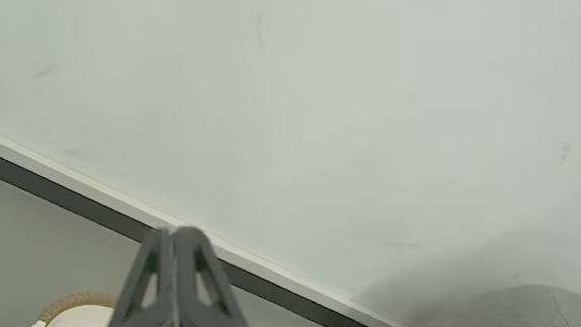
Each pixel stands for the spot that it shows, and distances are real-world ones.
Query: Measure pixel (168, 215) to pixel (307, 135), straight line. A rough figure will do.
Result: The estimated distance from pixel (307, 135) to pixel (168, 215) is 23 centimeters.
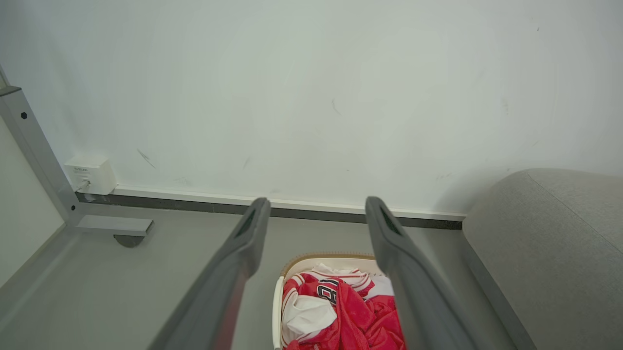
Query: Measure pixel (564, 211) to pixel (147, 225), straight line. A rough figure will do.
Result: The estimated distance from pixel (147, 225) to pixel (564, 211) is 90 centimeters.
